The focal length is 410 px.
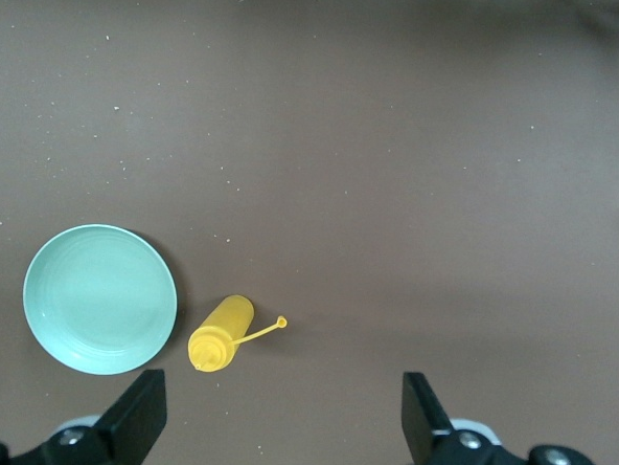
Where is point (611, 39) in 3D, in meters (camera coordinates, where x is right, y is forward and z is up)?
(0.392, 0.517, 0.251)

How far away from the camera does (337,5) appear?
0.514m

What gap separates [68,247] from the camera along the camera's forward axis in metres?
0.529

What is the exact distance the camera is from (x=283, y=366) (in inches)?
21.90

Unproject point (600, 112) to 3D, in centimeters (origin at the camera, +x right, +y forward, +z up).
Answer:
(38.5, 52.6, 15.8)

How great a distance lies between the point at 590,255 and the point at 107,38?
0.701m

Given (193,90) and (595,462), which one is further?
(595,462)

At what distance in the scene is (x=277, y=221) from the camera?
538 mm

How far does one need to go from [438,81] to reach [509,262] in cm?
26.0

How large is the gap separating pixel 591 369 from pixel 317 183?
464mm

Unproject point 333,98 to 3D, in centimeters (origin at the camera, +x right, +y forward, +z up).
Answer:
(3.0, 52.4, 17.3)

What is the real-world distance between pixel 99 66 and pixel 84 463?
21.53 inches

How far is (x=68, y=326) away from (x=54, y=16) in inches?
15.83

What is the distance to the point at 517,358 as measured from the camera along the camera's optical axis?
55.6cm

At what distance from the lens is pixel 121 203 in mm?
537

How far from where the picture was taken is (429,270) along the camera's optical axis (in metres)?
0.544

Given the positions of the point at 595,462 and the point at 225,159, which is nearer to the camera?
the point at 225,159

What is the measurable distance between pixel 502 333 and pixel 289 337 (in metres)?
0.295

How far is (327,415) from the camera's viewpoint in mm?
563

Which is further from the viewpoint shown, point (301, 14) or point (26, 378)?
point (26, 378)

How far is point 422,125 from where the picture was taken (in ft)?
1.729
